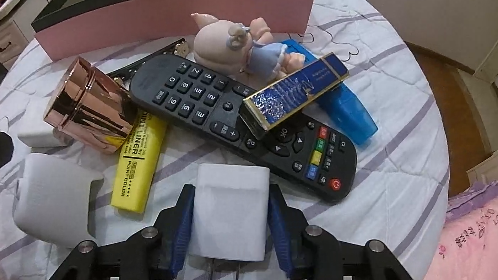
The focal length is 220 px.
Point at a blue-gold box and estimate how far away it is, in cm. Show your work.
Position in the image: (297, 91)
Endpoints: (283, 77), (303, 107)
Size in pixels = sqrt((303 - 283)^2 + (107 - 77)^2) = 36 px
Real size ≈ 1.9 cm
Depth = focal length * real size / size in pixels = 220 * 1.9 / 36 = 11.6 cm
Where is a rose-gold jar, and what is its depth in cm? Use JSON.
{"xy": [91, 106], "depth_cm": 10.5}
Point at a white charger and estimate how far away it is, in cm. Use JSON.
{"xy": [229, 205], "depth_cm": 10.2}
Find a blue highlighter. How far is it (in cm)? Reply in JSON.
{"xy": [346, 109], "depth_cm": 13.1}
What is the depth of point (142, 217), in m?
0.114
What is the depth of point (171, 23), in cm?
17.3
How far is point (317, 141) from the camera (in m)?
0.122
